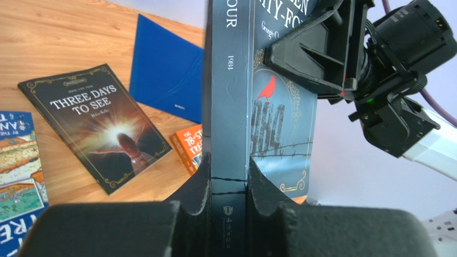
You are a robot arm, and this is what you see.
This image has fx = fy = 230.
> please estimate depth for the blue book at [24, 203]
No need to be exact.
10 inches
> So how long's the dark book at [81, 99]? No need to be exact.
8 inches
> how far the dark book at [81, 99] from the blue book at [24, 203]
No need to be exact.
7 inches
